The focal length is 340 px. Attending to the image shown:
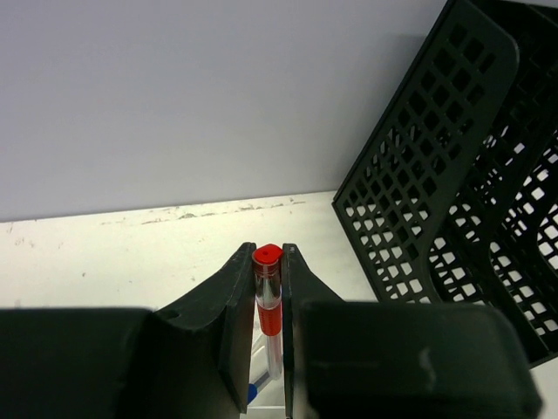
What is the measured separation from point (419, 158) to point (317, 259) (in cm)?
16.6

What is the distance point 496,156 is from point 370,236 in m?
0.151

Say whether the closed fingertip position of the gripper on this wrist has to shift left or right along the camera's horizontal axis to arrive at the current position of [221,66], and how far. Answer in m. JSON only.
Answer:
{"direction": "left", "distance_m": 0.044}

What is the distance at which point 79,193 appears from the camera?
13.55 inches

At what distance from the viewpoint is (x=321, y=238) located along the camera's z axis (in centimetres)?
42.9

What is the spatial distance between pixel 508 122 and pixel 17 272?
0.485 metres

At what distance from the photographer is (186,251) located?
374 millimetres

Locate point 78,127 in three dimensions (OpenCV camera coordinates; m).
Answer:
(-0.171, -0.072, 0.284)

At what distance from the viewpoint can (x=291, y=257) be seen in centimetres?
12.5

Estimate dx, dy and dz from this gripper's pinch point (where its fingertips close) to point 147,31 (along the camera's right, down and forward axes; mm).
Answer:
(-89, -146, 90)

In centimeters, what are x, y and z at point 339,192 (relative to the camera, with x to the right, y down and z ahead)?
(7.6, -2.8, 44.5)

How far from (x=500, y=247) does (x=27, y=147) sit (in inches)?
20.69

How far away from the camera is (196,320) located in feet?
0.225

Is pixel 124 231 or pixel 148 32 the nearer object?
pixel 148 32

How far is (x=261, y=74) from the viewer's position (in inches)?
11.68

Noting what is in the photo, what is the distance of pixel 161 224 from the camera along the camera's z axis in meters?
0.386

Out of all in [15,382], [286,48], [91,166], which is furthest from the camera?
[91,166]

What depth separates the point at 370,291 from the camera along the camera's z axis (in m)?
0.402

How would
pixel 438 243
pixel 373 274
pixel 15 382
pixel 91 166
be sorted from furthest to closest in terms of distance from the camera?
pixel 438 243 → pixel 373 274 → pixel 91 166 → pixel 15 382

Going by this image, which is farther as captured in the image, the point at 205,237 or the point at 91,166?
the point at 205,237

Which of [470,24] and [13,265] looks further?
[13,265]

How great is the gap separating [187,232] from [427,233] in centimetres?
25.4

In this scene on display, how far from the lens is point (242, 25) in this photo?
257 mm

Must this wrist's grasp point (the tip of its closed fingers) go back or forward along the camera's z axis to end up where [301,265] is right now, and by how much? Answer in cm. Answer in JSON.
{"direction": "back", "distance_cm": 3.4}

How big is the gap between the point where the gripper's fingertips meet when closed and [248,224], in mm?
268

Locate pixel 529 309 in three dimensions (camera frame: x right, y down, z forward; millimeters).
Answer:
(300, 115, 406)

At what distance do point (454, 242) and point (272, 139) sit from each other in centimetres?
24.6
